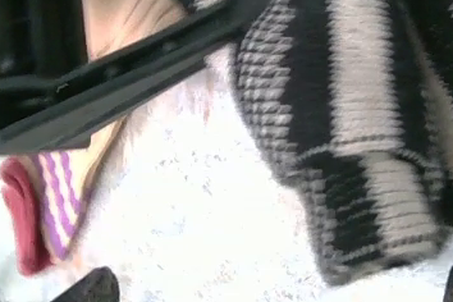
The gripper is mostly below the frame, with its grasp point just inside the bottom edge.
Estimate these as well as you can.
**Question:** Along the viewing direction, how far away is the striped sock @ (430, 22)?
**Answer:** roughly 11.6 cm

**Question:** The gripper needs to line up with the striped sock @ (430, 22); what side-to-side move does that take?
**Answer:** right: 3.5 cm

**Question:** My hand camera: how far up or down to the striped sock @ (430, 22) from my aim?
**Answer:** up: 4.1 cm

